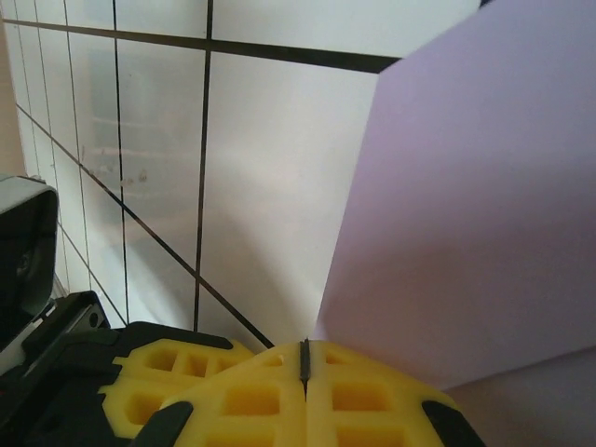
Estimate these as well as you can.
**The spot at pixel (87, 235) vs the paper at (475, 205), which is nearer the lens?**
Looks like the paper at (475, 205).

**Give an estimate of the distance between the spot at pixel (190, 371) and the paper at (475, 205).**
approx 105 millimetres

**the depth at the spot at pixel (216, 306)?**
The camera is 166 millimetres from the spot at pixel (216, 306).

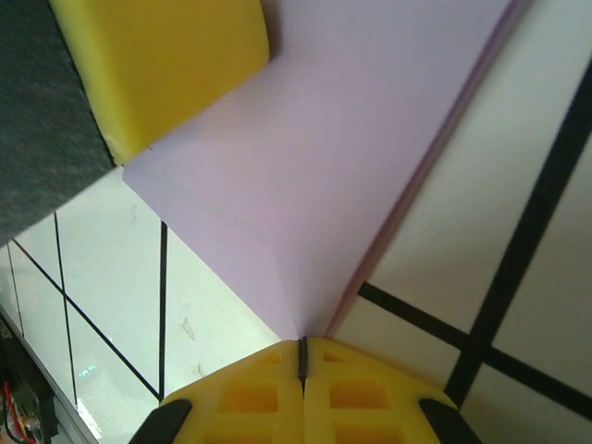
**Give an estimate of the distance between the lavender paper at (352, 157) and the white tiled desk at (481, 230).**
approx 28 millimetres

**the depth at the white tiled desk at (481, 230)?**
The camera is 63 millimetres from the white tiled desk at (481, 230).

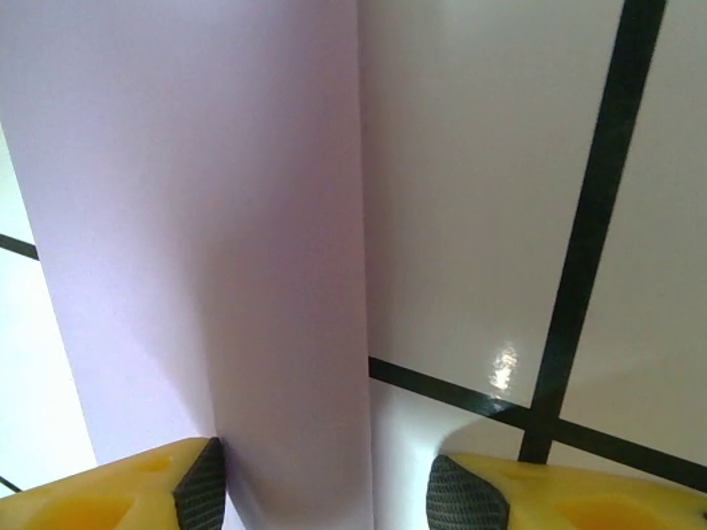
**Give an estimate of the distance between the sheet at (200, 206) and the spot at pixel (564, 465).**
approx 61 millimetres

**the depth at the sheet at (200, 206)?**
The camera is 77 millimetres from the sheet at (200, 206).

